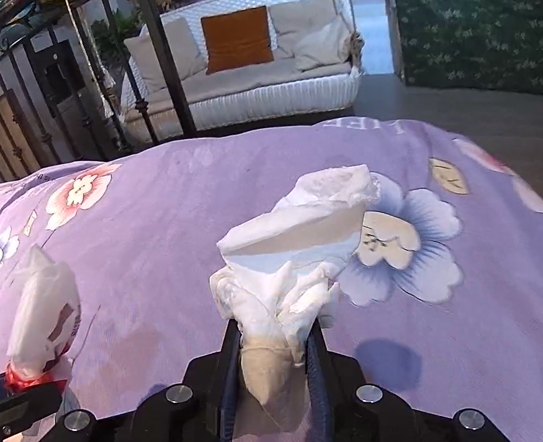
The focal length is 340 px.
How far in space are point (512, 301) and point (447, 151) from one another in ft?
0.61

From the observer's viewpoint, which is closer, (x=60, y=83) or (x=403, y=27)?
(x=60, y=83)

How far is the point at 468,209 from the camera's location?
266 millimetres

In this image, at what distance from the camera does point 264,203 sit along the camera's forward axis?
34.5 centimetres

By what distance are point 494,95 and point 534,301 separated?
219.0 centimetres

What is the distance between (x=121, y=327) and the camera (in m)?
0.27

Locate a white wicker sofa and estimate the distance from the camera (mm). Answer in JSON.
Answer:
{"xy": [252, 72], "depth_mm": 1554}

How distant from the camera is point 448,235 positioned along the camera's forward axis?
25.8 centimetres

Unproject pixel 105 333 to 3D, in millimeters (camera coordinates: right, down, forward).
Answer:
(-152, 99, 271)

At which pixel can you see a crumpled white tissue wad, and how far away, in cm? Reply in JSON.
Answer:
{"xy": [296, 249], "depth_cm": 12.6}

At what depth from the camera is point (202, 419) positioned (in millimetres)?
66

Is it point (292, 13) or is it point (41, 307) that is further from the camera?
point (292, 13)

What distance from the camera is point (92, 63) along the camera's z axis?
853 millimetres

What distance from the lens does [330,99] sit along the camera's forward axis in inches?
51.54

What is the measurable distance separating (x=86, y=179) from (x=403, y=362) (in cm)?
53.0

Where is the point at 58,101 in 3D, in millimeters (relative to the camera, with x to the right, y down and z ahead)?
(-1099, -638, 1434)

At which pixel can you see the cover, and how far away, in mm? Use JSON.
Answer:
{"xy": [495, 332], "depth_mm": 183}

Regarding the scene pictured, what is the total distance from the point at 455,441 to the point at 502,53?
8.025 feet

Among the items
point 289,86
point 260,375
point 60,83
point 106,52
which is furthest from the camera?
point 106,52

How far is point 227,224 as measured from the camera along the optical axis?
340 millimetres

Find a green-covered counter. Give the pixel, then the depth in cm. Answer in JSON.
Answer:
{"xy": [511, 39], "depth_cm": 156.0}
